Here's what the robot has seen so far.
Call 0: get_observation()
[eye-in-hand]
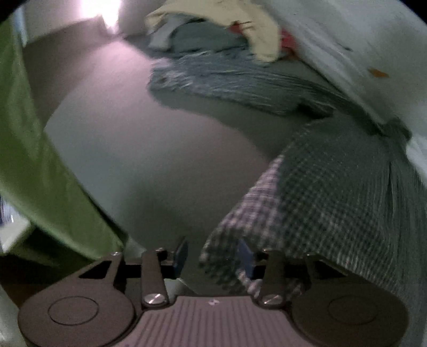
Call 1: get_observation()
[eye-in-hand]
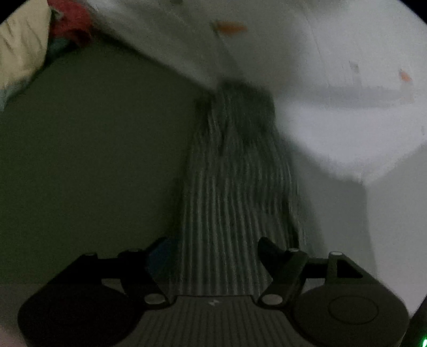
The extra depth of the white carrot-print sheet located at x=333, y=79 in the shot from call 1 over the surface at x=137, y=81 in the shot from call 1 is 6.4 cm.
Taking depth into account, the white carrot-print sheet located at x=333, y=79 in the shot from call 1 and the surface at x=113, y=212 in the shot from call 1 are 47.3 cm apart.
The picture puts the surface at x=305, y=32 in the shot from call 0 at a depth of 43.2 cm.
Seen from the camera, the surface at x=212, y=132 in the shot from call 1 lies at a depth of 31.2 cm.
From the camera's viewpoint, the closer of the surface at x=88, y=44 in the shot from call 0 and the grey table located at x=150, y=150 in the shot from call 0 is the grey table located at x=150, y=150 in the shot from call 0.
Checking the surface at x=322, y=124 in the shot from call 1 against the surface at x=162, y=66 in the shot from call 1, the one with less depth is the surface at x=162, y=66 in the shot from call 1.
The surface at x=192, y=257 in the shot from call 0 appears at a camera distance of 18.1 cm.
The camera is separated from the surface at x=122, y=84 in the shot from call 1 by 25.0 cm.
